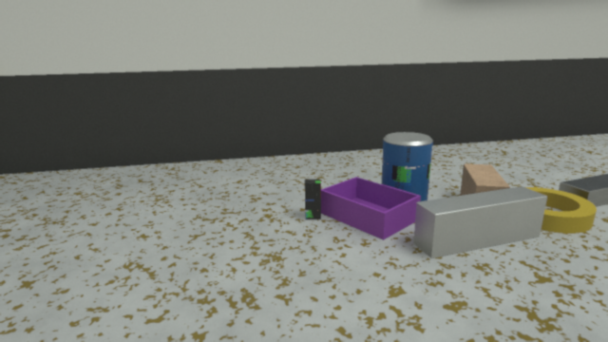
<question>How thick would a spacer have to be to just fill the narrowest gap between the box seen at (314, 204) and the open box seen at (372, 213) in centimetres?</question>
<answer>0.5 centimeters</answer>
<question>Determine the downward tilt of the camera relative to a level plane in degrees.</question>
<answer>18°</answer>
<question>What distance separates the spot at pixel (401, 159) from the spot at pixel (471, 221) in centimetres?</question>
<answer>14.3 centimeters</answer>
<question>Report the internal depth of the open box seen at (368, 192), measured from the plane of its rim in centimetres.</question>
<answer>3.6 centimeters</answer>
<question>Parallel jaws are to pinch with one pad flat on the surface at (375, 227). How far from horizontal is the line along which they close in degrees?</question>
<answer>0°</answer>
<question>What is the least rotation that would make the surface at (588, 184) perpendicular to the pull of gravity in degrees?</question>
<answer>0°</answer>
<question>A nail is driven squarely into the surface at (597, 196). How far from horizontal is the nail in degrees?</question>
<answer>0°</answer>
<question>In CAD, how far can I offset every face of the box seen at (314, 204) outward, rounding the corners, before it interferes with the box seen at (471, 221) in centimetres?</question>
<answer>13.8 centimeters</answer>
